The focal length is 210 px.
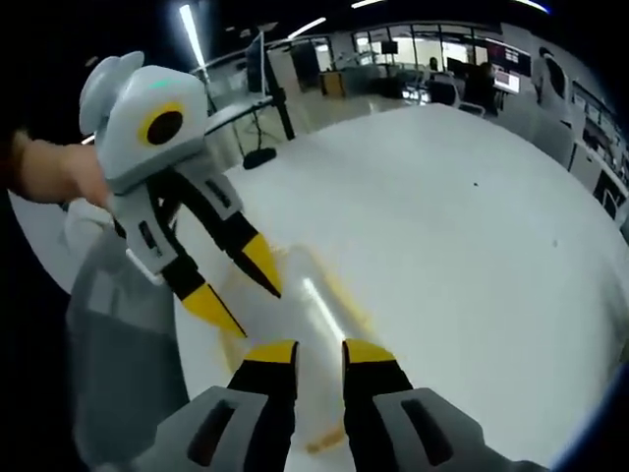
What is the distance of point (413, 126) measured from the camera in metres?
0.548

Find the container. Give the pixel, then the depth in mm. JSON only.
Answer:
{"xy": [295, 316], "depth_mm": 239}

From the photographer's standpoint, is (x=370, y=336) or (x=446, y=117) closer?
(x=370, y=336)

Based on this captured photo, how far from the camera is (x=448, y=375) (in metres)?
0.153

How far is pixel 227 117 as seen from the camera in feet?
1.831

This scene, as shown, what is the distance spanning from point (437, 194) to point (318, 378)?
13.52 inches

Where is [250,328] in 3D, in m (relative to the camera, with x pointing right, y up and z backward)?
(-0.085, -0.109, -0.238)

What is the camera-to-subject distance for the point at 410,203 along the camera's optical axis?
32.2 centimetres

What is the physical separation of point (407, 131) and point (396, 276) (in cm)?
50.4

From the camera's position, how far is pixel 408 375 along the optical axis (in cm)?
16.7

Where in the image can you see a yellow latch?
(329, 440)

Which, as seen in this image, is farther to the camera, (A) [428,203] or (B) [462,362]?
(A) [428,203]

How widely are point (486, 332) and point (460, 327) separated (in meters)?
0.038

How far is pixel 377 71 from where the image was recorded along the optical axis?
3.156 meters

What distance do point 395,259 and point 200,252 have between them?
0.338 meters

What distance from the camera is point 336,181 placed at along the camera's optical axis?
0.401m

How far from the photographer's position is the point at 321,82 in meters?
3.711

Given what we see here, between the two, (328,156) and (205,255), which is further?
(328,156)

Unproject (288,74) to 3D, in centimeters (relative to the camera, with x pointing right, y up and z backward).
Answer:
(-67.4, 388.3, -360.8)
